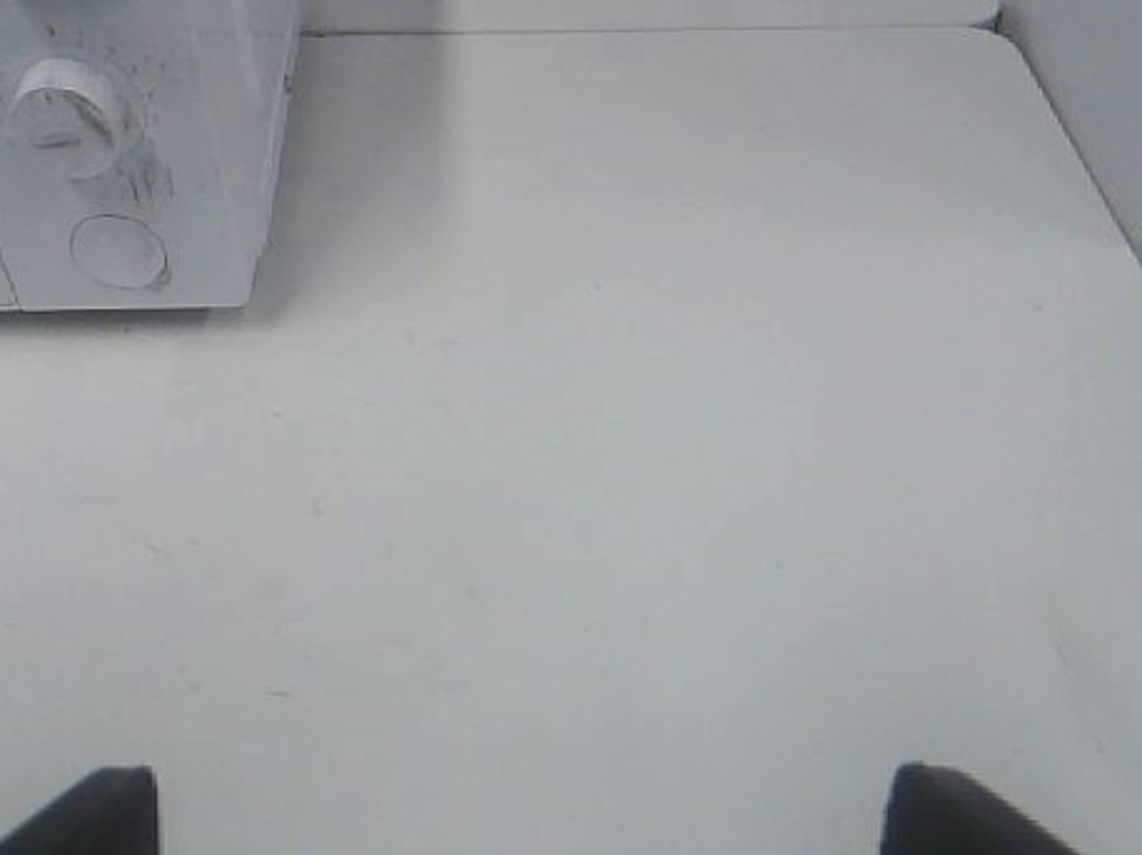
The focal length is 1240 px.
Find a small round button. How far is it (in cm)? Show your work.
Pixel: (120, 255)
Edge pixels: (73, 251), (165, 251)
Size in the image = 165 - 73 = 92 px
True size ≈ 3.5 cm
Depth = focal length × true size / size in the image = 1240 × 3.5 / 92 = 47.2 cm
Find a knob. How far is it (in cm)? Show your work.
Pixel: (71, 113)
Edge pixels: (34, 153), (110, 78)
Size in the image = √((110 - 34)² + (153 - 78)²) = 107 px
True size ≈ 3.7 cm
Depth = focal length × true size / size in the image = 1240 × 3.7 / 107 = 42.9 cm
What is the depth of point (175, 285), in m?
0.50
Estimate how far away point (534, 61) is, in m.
0.67
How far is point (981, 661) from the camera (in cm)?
42.3
